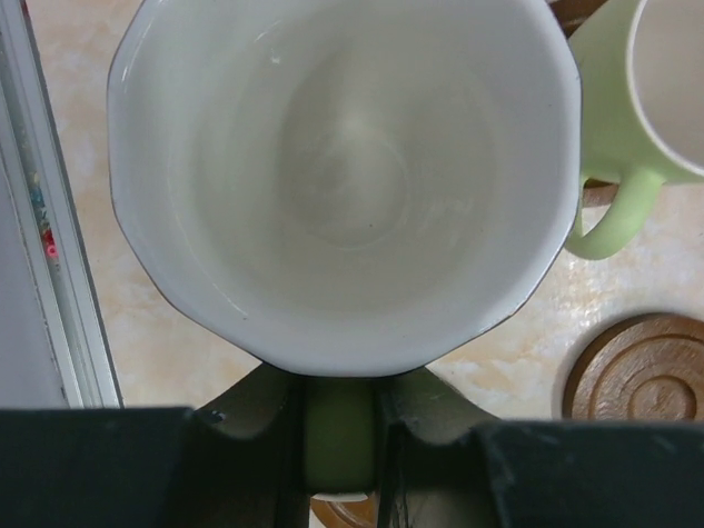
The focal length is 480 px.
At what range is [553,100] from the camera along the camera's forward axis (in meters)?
0.09

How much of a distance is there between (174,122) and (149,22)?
1.8 cm

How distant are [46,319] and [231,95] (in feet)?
0.83

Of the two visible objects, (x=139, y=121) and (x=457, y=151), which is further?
(x=457, y=151)

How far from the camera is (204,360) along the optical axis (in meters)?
0.27

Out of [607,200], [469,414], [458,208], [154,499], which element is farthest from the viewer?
[607,200]

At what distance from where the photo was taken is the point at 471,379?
0.28 m

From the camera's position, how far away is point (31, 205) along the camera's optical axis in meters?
0.30

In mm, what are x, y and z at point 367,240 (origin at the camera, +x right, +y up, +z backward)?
(4, 6, -128)

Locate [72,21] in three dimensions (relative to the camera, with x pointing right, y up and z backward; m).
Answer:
(-0.147, 0.128, -0.248)

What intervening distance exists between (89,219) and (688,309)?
1.124 ft

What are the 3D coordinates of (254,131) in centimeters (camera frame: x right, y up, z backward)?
(-2.4, 3.2, -11.7)

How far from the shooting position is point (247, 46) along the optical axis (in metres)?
0.10

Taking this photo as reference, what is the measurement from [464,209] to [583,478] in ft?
0.28

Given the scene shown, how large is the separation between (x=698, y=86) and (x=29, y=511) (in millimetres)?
254

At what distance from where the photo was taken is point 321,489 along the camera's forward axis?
0.297 ft

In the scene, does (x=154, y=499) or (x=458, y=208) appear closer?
(x=154, y=499)

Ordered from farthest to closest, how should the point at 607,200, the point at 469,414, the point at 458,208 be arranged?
the point at 607,200 > the point at 458,208 > the point at 469,414

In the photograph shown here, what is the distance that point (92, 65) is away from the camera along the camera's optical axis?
251 mm

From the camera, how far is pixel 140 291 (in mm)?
266

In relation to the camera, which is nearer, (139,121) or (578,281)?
(139,121)

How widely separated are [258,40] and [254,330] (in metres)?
0.06

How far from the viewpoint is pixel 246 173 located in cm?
11.6
